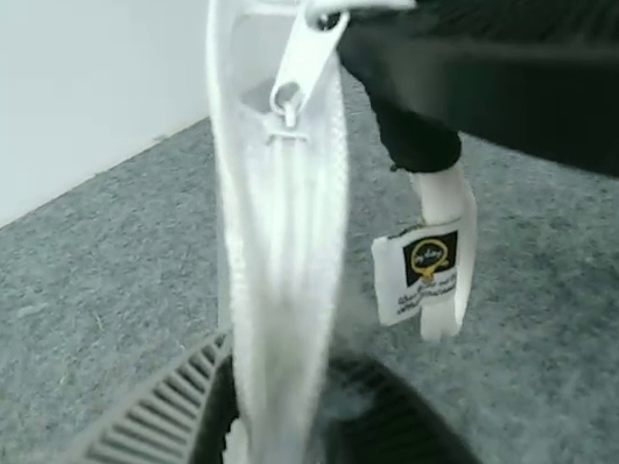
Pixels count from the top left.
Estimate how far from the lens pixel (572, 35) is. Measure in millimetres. 71
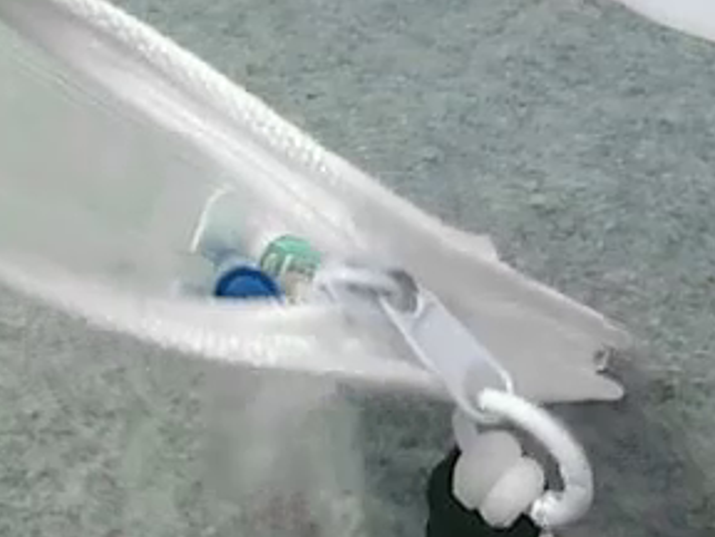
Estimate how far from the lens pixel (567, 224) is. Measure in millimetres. 353
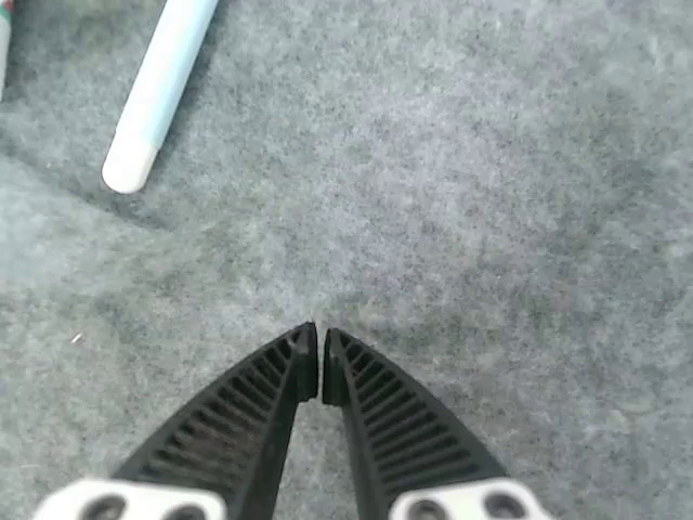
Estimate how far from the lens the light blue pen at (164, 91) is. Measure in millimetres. 135
